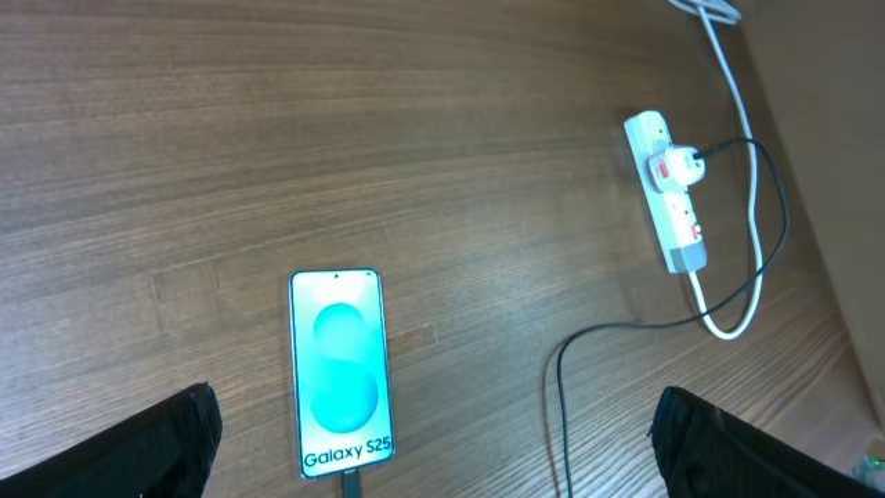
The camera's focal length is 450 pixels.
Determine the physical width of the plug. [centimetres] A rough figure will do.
The plug: about 6 cm.
